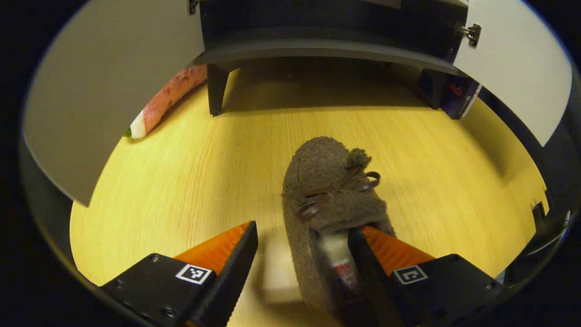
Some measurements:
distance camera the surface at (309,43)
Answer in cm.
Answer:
I'd estimate 22.4 cm.
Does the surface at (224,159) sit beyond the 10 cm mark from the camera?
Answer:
Yes.
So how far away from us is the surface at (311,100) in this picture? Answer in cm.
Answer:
I'd say 32.0 cm.
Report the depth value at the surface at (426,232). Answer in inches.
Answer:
Maybe 6.6 in.
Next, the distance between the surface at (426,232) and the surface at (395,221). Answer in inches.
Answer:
Straight line: 1.8 in.
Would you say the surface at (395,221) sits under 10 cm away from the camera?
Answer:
No.
